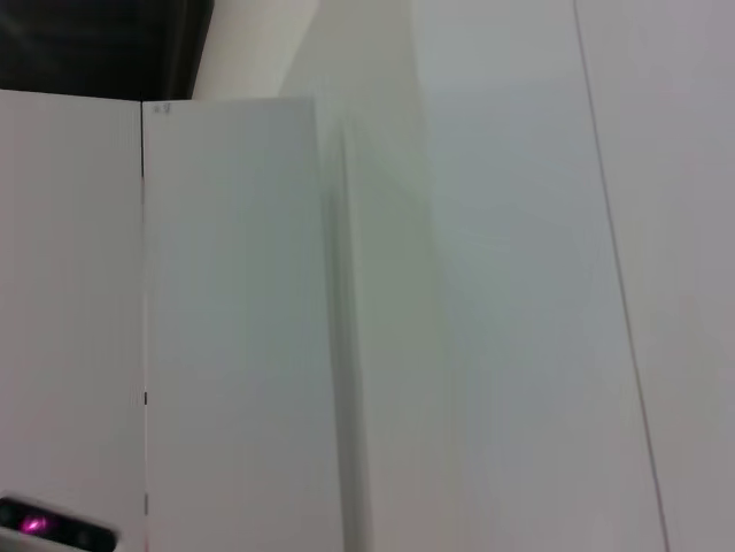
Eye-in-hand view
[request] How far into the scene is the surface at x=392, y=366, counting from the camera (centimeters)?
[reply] Its depth is about 119cm.
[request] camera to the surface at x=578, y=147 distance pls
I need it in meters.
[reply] 0.73m or so.
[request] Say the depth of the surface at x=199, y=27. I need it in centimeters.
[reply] I'd estimate 235cm.
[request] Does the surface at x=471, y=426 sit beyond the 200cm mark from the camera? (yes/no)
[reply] no
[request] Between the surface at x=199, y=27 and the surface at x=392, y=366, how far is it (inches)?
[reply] Looks like 65in.
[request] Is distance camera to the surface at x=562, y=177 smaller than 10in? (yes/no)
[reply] no
